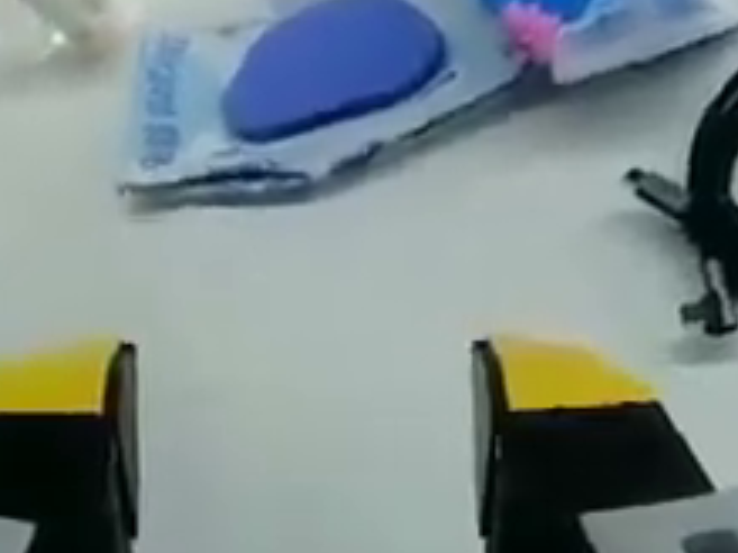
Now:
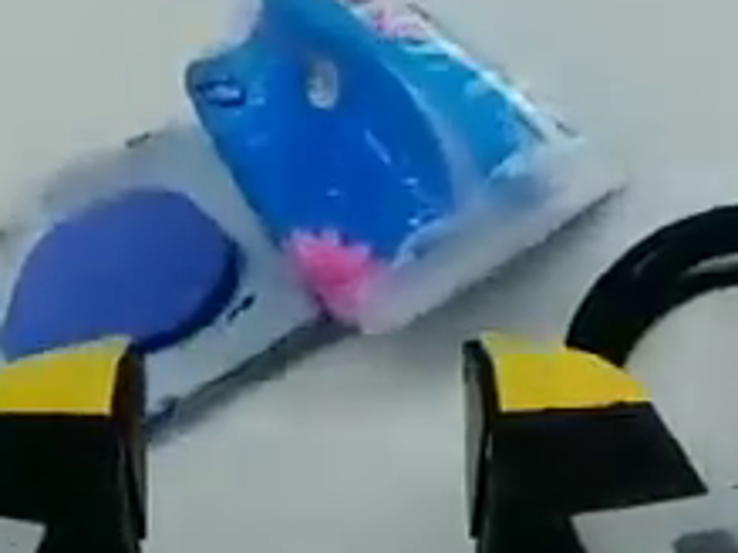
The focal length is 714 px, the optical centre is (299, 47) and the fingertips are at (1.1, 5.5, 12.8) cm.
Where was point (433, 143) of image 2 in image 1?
out of view
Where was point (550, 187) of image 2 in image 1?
out of view
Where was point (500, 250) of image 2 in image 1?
[659, 41]
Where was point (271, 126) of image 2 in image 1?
out of view
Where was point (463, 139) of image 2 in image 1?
out of view
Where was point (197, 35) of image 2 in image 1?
out of view
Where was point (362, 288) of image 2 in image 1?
[556, 43]
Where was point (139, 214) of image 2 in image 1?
[361, 10]
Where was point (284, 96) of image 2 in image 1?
out of view
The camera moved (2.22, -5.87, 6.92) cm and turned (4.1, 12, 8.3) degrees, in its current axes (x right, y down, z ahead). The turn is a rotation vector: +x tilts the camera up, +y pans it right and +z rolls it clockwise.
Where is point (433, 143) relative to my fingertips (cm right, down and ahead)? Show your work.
In image 1: out of view, so can't triangulate
Depth by eye ≈ 19.5 cm
Right of the camera = (x − centre x) × depth ÷ focal length = (433 − 299) × 19.5 ÷ 714 = 3.7 cm
Down from the camera = (y − centre y) × depth ÷ focal length = (143 − 47) × 19.5 ÷ 714 = 2.6 cm
Offset = (right, down, depth) − fingertips = (3.7, 2.6, 19.5) − (1.1, 5.5, 12.8) = (2.6, -2.9, 6.7) cm
Between the fingers? no
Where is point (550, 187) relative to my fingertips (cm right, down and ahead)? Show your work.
In image 1: out of view, so can't triangulate
Depth by eye ≈ 18.8 cm
Right of the camera ≈ 7.0 cm
Down from the camera ≈ 3.9 cm
Offset = (right, down, depth) − fingertips = (7.0, 3.9, 18.8) − (1.1, 5.5, 12.8) = (5.9, -1.6, 6.0) cm
Between the fingers? no
